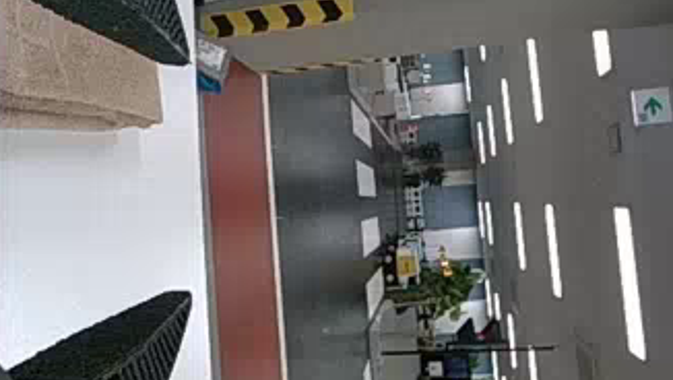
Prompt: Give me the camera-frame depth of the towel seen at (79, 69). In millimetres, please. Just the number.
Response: 358

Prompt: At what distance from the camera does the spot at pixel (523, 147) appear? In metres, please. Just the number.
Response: 7.446

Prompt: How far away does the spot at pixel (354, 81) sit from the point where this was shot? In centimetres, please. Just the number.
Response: 696.6

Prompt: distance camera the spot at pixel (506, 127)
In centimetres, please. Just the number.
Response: 864.4

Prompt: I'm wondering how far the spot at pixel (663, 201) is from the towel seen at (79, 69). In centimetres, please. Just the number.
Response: 362.2

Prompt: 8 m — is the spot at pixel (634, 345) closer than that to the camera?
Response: Yes.

